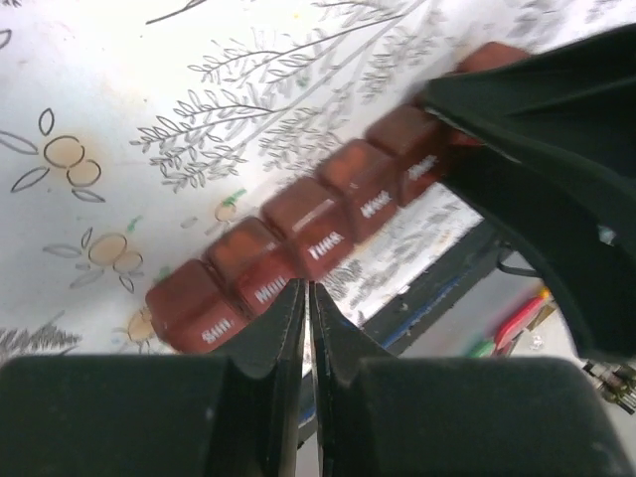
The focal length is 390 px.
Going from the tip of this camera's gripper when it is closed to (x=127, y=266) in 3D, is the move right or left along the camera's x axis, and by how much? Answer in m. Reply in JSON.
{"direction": "left", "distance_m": 0.064}

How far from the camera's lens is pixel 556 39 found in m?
0.22

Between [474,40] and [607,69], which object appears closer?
[607,69]

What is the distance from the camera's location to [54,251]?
11.8 centimetres

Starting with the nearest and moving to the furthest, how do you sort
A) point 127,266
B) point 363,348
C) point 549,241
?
point 363,348, point 127,266, point 549,241

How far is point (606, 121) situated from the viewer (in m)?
0.13

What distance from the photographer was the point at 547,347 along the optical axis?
2.06 meters

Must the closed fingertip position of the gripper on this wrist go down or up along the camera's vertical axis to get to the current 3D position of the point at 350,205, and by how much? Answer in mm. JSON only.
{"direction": "up", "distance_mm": 33}

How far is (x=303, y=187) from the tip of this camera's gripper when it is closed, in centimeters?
4.1

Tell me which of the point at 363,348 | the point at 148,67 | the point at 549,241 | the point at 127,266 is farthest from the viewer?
the point at 549,241

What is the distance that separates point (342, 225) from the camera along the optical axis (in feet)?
0.53

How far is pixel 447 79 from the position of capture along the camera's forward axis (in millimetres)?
162

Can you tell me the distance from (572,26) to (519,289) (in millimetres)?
463

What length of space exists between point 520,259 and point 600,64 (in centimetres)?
36.2

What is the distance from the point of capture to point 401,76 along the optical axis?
0.542ft

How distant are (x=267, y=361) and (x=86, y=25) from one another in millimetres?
88

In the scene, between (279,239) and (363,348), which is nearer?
(363,348)

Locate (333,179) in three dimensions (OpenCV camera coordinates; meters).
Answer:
(0.009, -0.025, 0.157)

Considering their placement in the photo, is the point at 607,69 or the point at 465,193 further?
the point at 465,193

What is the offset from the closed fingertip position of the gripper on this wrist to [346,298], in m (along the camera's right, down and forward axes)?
(0.025, 0.019, 0.106)

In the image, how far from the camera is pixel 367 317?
296 millimetres

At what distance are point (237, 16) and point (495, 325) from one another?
68.7cm

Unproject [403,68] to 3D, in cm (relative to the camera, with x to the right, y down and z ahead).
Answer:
(3.9, -7.3, 16.3)

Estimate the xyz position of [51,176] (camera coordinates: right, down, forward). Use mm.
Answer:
(-71, -18, 105)

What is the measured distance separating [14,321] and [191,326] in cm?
5.5

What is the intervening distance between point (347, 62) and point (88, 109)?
8.9 cm

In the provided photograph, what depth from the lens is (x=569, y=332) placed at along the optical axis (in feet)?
0.56
